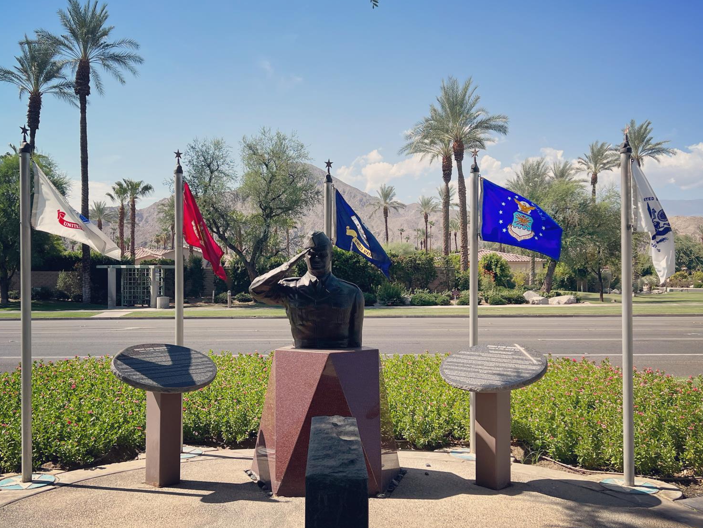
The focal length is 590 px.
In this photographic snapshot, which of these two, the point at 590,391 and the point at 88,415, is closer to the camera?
the point at 88,415

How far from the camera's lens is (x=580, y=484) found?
5264mm

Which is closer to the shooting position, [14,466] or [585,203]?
[14,466]

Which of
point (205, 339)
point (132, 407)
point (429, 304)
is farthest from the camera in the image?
point (429, 304)

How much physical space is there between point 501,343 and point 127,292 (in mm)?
28912

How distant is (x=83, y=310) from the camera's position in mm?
27364

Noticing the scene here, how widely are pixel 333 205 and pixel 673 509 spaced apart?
150 inches

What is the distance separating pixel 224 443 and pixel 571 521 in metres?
3.61

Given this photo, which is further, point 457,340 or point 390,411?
point 457,340

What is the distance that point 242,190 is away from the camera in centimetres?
3646

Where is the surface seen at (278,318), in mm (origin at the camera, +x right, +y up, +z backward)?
(-2920, -2174, -23420)

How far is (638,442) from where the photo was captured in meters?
5.79

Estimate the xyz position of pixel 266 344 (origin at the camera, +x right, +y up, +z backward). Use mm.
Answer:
(-2147, -2024, -14783)

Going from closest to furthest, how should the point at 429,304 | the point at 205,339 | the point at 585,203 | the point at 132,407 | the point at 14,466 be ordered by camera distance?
the point at 14,466 → the point at 132,407 → the point at 205,339 → the point at 429,304 → the point at 585,203

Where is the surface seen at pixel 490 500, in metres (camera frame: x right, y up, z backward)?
(1.09, -1.87, -4.74)

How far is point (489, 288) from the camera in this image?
38.0 metres

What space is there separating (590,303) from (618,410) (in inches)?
1241

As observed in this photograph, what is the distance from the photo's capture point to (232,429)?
6.38 metres

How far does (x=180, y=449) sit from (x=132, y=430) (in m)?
1.11

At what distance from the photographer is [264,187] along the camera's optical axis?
36230mm

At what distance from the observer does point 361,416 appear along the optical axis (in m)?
4.82

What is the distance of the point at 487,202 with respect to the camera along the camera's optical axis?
246 inches

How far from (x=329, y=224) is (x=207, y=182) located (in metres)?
31.9
